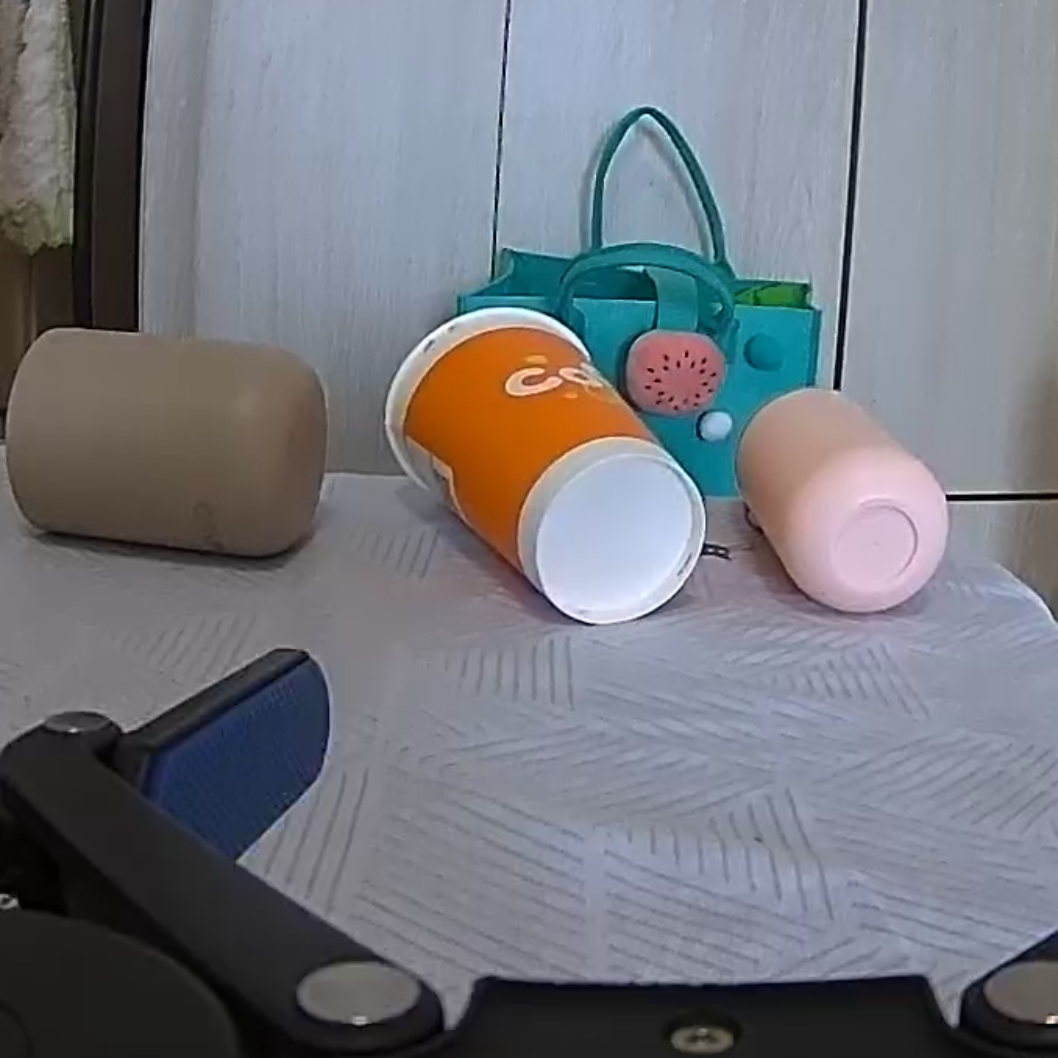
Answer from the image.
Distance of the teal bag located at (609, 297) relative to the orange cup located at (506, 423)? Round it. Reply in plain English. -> As the crow flies, the orange cup located at (506, 423) to the teal bag located at (609, 297) is 0.63 m.
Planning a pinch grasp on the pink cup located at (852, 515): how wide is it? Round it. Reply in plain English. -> The true width of the pink cup located at (852, 515) is 0.06 m.
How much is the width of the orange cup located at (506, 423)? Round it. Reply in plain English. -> A gripper closing on the orange cup located at (506, 423) needs an opening of about 0.07 m.
